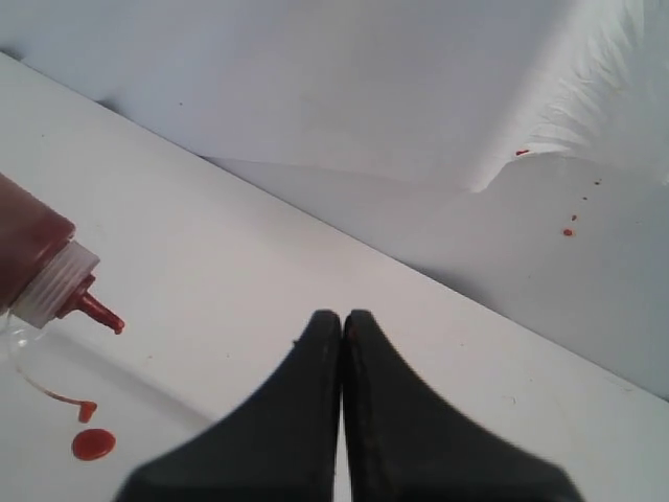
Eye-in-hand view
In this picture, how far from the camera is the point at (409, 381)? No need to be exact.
About 3 inches from the camera.
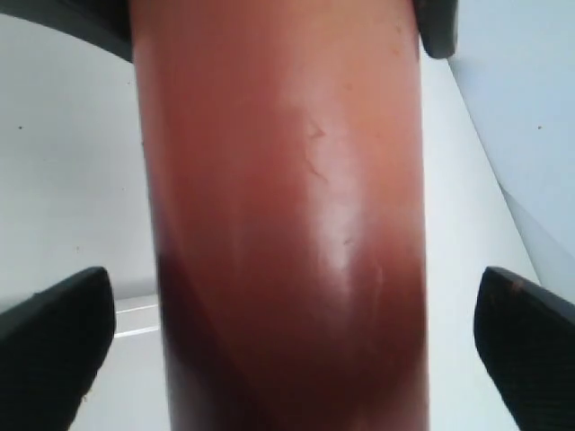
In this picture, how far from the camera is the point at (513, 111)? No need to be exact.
About 20 inches from the camera.
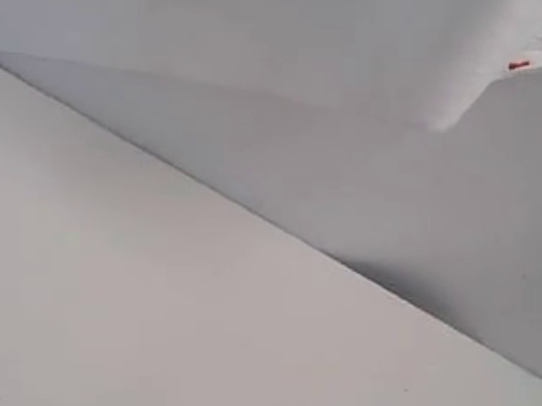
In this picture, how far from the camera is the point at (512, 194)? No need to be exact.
About 24 inches from the camera.
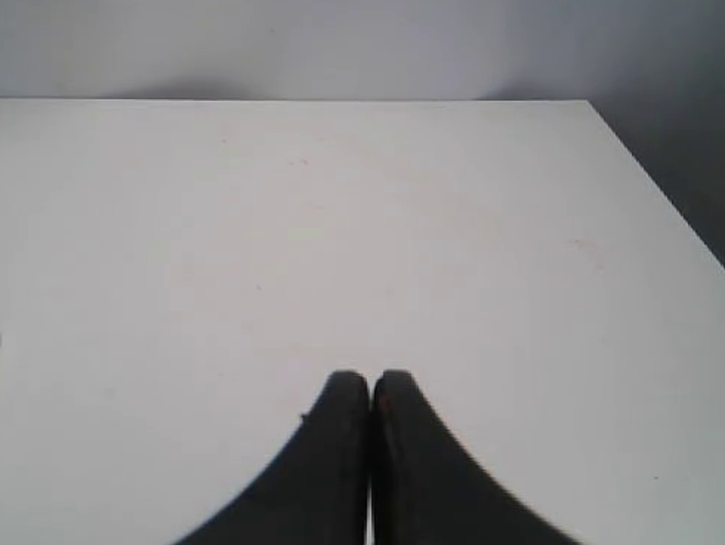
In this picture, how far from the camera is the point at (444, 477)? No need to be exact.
About 3 inches from the camera.
